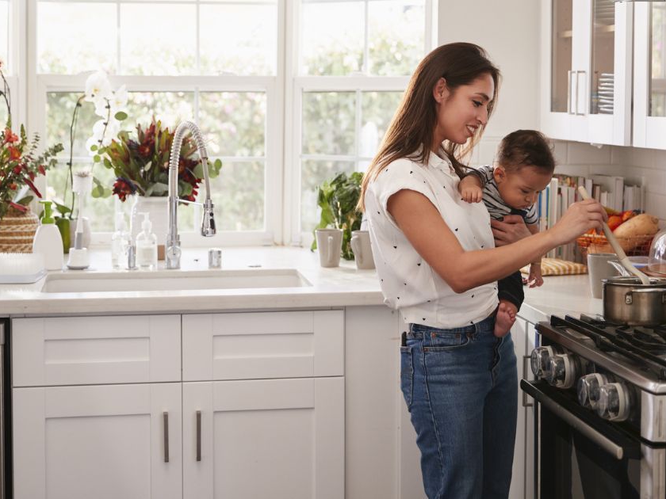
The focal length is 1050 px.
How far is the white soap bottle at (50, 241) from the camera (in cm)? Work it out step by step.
Edge pixels: (43, 202), (48, 271)
Physical span ≈ 23.6 cm
Span in pixels = √((48 - 43)² + (271 - 202)²) = 69 px
Distance from the camera = focal length · physical span / span in pixels = 1050 · 23.6 / 69 = 359.1 cm
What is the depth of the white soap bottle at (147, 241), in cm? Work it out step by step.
Edge pixels: (147, 212), (146, 269)
Physical span ≈ 19.7 cm
Span in pixels = √((147 - 146)² + (269 - 212)²) = 57 px
Distance from the camera = focal length · physical span / span in pixels = 1050 · 19.7 / 57 = 362.9 cm
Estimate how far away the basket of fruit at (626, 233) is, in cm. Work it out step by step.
Edge pixels: (577, 239), (655, 236)
Physical span ≈ 25.7 cm
Span in pixels = √((655 - 577)² + (239 - 236)²) = 78 px
Distance from the camera = focal length · physical span / span in pixels = 1050 · 25.7 / 78 = 346.0 cm
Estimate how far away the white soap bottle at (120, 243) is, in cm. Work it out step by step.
Edge pixels: (123, 212), (118, 269)
Physical span ≈ 20.5 cm
Span in pixels = √((123 - 118)² + (269 - 212)²) = 57 px
Distance from the camera = focal length · physical span / span in pixels = 1050 · 20.5 / 57 = 377.6 cm
